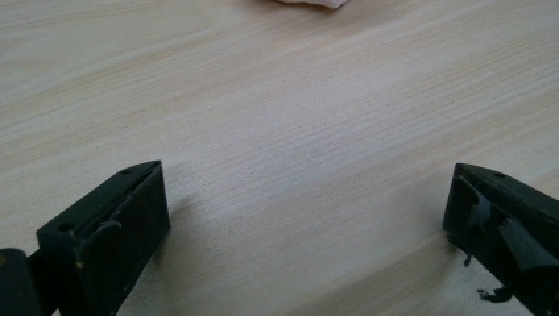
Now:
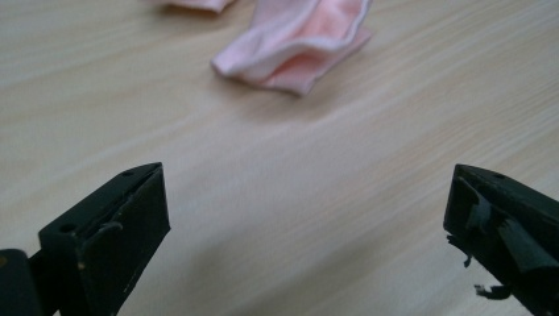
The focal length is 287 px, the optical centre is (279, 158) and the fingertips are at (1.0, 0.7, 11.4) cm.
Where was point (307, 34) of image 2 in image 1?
out of view
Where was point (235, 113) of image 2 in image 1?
[259, 27]
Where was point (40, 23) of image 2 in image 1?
out of view
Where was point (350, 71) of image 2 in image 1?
out of view
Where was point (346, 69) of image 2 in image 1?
out of view
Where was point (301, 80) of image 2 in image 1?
out of view
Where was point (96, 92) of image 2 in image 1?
[121, 3]
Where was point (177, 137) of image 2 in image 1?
[197, 45]
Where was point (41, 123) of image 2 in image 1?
[65, 27]
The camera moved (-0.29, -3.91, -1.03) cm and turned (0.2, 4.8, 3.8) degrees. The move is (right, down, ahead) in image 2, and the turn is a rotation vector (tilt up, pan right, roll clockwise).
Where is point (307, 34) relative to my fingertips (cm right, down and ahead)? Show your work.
In image 1: out of view, so can't triangulate
Depth: about 14.8 cm
Right of the camera = (x - centre x) * depth / focal length = (307 - 279) * 14.8 / 287 = 1.4 cm
Down from the camera = (y - centre y) * depth / focal length = (34 - 158) * 14.8 / 287 = -6.4 cm
Offset = (right, down, depth) - fingertips = (1.4, -6.4, 14.8) - (1.0, 0.7, 11.4) = (0.4, -7.1, 3.4) cm
Would closing now pinch that exact spot? no
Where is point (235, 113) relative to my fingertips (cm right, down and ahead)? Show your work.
In image 1: (259, 27)
Lens distortion: small
Corrected for the turn = (259, 27) rotated by (-0.2, -4.8, -3.8) degrees = (226, 29)
Parallax in y = 29 - 113 = -84 px
Pixels from centre = 29 - 158 = -129 px
Depth = (focal length * move down - pixels from centre * move ahead) / parallax = (287 * (-3.91) - (-129) * (-1.03)) / (-84) = (-1122.17 - 132.87) / (-84) = -1255.04 / (-84) = 14.9 cm
Right of the camera = (x - centre x) * depth / focal length = (235 - 279) * 14.9 / 287 = -2.3 cm
Down from the camera = (y - centre y) * depth / focal length = (113 - 158) * 14.9 / 287 = -2.3 cm
Offset = (right, down, depth) - fingertips = (-2.3, -2.3, 14.9) - (1.0, 0.7, 11.4) = (-3.3, -3.0, 3.5) cm
Would closing now pinch that exact spot? no
